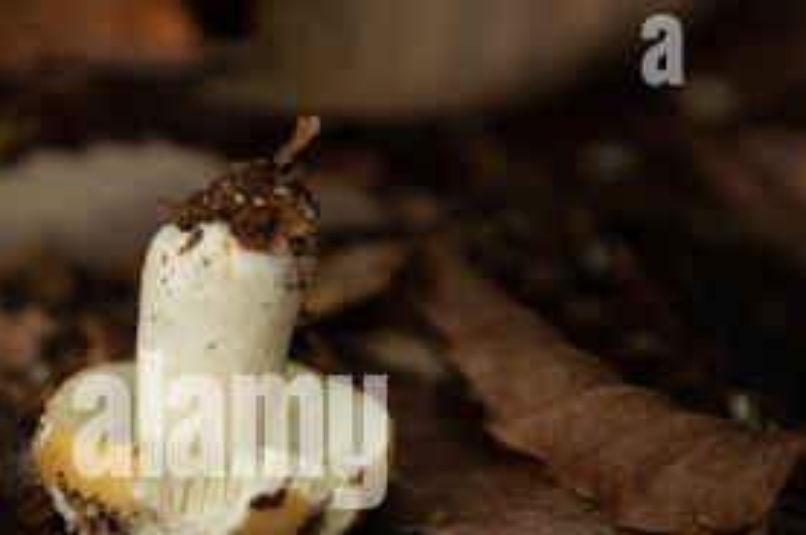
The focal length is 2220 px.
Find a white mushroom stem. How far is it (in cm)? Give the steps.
Location: (210, 327)
Opposite edges: (173, 501), (234, 234)
Size in pixels = sqrt((234 - 173)^2 + (501 - 234)^2) = 274 px
Real size: about 3.9 cm
Distance = focal length * real size / size in pixels = 2220 * 3.9 / 274 = 31.6 cm
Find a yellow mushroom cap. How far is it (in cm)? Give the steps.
Location: (208, 501)
Opposite edges: (45, 484), (379, 484)
Size in pixels = 379 - 45 = 334 px
Real size: about 4.8 cm
Distance = focal length * real size / size in pixels = 2220 * 4.8 / 334 = 31.9 cm
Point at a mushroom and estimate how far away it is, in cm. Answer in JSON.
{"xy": [216, 396], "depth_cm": 32.5}
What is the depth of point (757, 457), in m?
0.322
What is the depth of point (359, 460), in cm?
32.0
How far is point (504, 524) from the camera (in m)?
0.327
